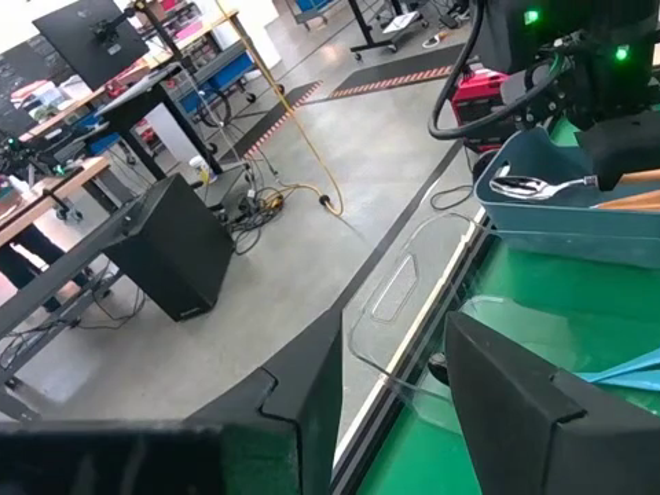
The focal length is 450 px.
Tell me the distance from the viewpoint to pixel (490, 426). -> It's about 7.7 centimeters away.
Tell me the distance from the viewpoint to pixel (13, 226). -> It's about 234.0 centimeters away.
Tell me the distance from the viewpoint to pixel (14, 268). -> It's about 266.3 centimeters away.
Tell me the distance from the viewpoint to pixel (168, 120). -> It's about 363.4 centimeters away.
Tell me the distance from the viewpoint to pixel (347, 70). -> It's about 453.5 centimeters away.
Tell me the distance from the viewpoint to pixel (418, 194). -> It's about 229.7 centimeters away.
